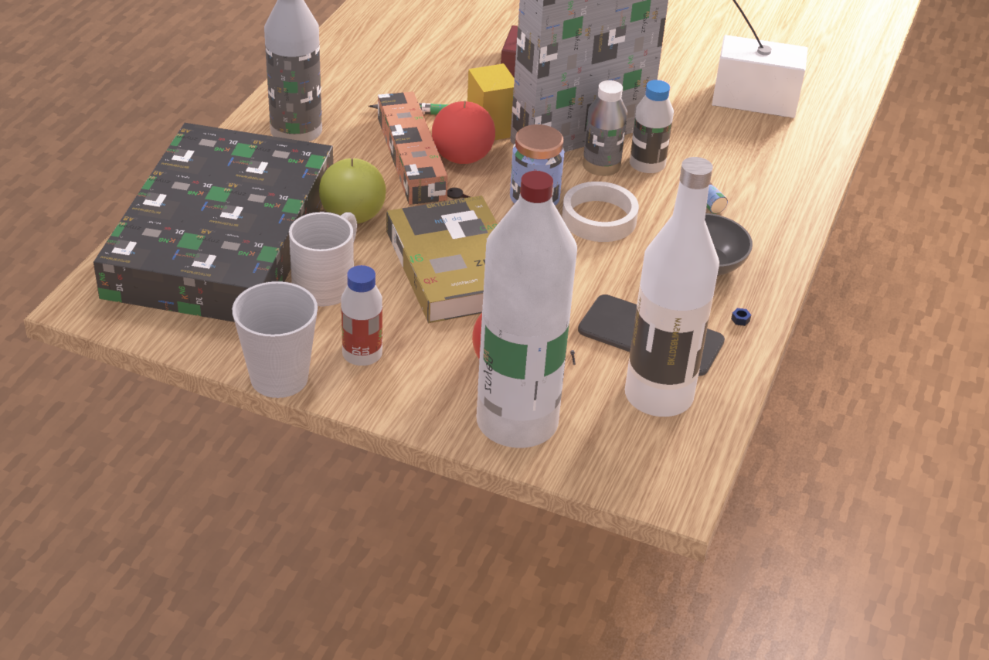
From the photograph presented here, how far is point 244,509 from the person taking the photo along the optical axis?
2467 millimetres

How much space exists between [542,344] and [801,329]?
1510 millimetres

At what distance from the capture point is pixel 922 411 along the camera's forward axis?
2724 mm

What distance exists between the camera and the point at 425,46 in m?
2.162

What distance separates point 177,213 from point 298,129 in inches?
10.40

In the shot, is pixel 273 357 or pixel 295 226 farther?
pixel 295 226

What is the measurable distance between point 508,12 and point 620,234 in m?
0.564

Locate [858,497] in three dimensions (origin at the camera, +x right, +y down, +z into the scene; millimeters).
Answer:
(621, 286, 2555)

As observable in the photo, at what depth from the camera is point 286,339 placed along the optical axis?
60.41 inches

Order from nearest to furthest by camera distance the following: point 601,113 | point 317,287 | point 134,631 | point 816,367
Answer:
point 317,287 < point 601,113 < point 134,631 < point 816,367

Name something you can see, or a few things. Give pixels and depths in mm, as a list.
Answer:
- jar [537,155]: 1815 mm
- cup [280,353]: 1548 mm

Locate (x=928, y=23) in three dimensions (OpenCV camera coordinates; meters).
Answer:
(1.104, -0.780, 3.807)

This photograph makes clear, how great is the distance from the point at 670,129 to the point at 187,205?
61.9cm

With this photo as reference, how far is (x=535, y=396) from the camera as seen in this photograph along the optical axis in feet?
4.978

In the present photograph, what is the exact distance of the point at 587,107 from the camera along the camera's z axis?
6.388 ft

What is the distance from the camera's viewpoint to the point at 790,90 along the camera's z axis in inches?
80.25

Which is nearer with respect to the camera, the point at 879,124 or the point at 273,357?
the point at 273,357

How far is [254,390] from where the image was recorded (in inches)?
63.33
